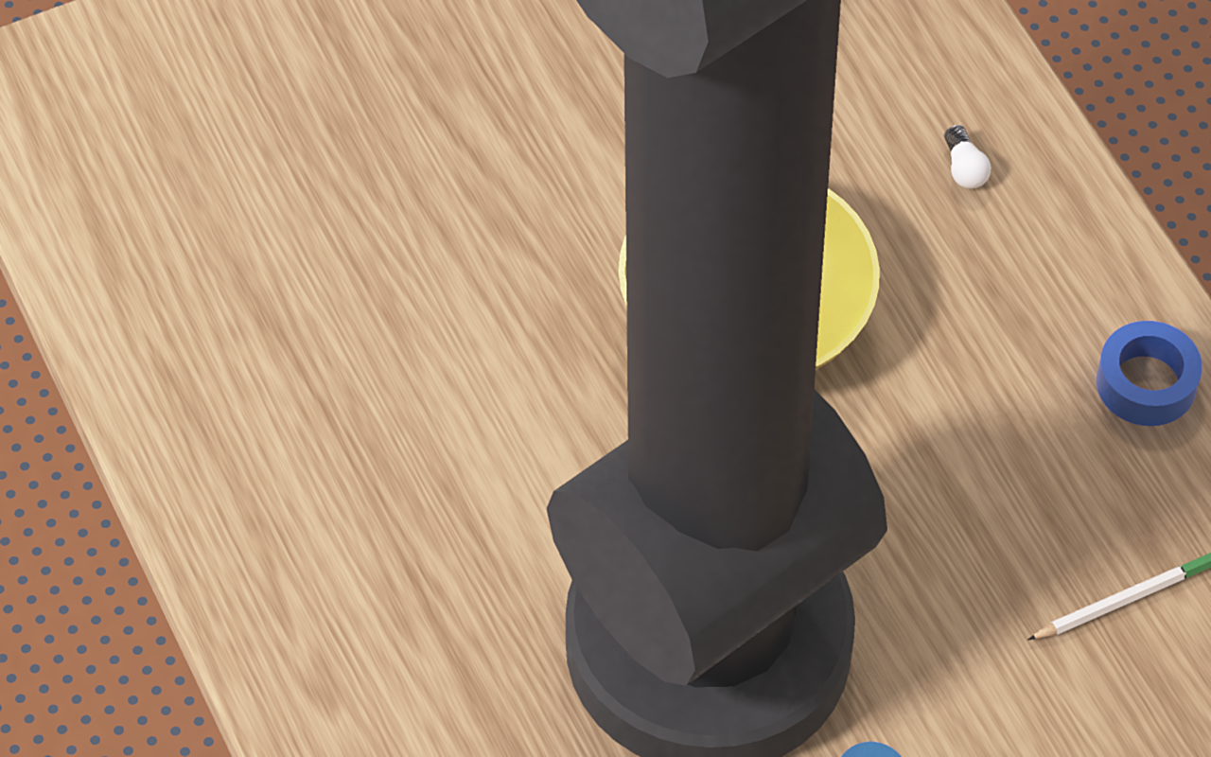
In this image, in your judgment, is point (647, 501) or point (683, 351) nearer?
point (683, 351)

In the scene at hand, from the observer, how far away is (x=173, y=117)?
1.852 metres

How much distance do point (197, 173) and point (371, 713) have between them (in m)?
0.327

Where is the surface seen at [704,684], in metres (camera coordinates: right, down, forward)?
(0.045, 0.141, 1.635)

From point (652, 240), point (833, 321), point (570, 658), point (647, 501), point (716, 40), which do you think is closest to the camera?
point (716, 40)

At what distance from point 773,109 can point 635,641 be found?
0.379 meters

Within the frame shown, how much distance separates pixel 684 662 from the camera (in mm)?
1551

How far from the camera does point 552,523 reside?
159.1 cm

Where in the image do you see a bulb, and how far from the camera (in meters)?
(966, 159), 1.817 meters

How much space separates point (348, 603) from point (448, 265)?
200 mm

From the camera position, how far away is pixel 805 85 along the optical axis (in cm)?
128.0

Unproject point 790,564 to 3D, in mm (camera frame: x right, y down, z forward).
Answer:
(80, 81, 1547)

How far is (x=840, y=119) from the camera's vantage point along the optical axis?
1.855 metres

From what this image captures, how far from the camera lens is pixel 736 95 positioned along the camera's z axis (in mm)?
1268

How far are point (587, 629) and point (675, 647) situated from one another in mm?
111

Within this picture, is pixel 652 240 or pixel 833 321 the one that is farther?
pixel 833 321

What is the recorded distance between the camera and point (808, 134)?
1.307m

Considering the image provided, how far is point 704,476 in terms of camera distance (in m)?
1.483
